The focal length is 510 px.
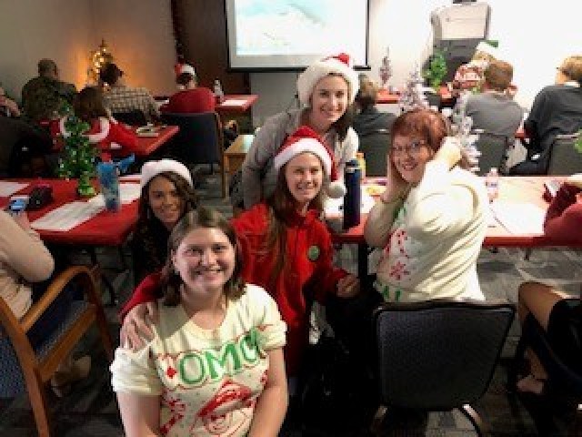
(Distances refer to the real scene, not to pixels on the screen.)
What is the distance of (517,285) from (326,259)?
1662 millimetres

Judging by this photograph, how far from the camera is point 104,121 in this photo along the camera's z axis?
329 cm

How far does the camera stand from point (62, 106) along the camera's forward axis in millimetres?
3867

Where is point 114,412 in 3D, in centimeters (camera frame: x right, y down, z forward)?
(-76, 83, 218)

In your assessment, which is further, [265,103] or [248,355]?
[265,103]

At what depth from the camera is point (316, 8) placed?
5.98m

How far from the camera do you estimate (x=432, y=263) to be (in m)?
1.66

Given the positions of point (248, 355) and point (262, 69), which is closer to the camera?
point (248, 355)

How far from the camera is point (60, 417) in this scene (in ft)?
7.12

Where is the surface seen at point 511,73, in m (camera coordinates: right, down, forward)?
(1.56, -1.02, 3.59)

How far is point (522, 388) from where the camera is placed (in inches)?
86.9

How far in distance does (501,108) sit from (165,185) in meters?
2.54

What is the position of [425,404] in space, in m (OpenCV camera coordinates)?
(0.45, 0.62, 1.69)

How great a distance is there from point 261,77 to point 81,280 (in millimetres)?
4837

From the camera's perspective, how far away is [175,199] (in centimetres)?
211

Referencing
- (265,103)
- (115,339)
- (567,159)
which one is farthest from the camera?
(265,103)

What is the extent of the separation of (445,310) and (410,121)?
2.32 ft

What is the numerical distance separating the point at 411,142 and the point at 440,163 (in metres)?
0.19

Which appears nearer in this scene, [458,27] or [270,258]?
[270,258]

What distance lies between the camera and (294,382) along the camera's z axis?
2.06 m

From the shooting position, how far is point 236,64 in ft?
20.5

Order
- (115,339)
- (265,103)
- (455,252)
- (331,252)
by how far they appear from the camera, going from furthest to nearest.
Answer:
1. (265,103)
2. (115,339)
3. (331,252)
4. (455,252)

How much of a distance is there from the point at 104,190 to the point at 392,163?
131 centimetres
